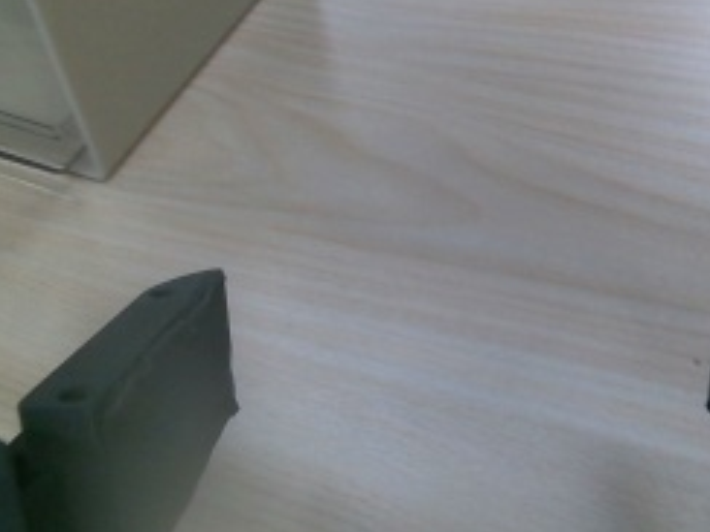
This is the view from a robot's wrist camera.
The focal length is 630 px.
1. Is the spot at pixel [696, 425] less than 8 centimeters away from where the picture was taken? Write 1 for yes and 0 for no.
0
2. Along the viewing direction, how far away is the spot at pixel [612, 213]? Use cm.
16 centimeters
3. From the camera, how far is the spot at pixel [481, 74]? Use cm.
20 centimeters
4. What's the distance to the spot at pixel [618, 77] from the camera position? Use cm.
19 centimeters
5. Next, the distance between the spot at pixel [612, 184] and the spot at pixel [496, 42]. Use cm.
7 centimeters
